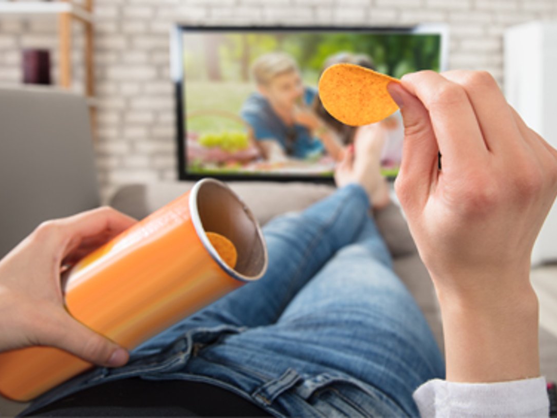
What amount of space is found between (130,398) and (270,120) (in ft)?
8.10

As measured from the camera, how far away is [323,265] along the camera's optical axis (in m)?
1.02

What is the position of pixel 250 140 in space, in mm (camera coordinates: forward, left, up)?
(2908, 147, 355)

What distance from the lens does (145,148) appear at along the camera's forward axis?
3.07 meters

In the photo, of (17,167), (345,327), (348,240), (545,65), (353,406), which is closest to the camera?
(353,406)

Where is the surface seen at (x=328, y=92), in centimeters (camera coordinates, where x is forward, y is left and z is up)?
(45, -4, 9)

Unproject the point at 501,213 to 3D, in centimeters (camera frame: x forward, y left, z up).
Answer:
(35, -14, 0)

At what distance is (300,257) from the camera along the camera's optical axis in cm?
93

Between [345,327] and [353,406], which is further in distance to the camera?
[345,327]

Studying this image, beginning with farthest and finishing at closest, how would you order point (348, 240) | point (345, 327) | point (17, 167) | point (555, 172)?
point (348, 240), point (17, 167), point (345, 327), point (555, 172)

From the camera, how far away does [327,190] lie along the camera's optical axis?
1695 millimetres

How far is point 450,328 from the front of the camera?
1.32 ft

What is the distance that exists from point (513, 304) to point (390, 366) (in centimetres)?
22

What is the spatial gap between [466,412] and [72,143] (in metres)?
0.87

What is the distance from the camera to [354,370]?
557mm

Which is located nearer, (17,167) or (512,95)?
(17,167)

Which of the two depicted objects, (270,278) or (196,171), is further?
(196,171)

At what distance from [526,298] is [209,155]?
2.61 m

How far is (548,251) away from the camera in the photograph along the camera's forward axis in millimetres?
2777

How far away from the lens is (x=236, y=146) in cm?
292

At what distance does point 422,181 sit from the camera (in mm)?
394

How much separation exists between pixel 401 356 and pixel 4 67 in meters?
2.97

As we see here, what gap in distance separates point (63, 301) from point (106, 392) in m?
0.09
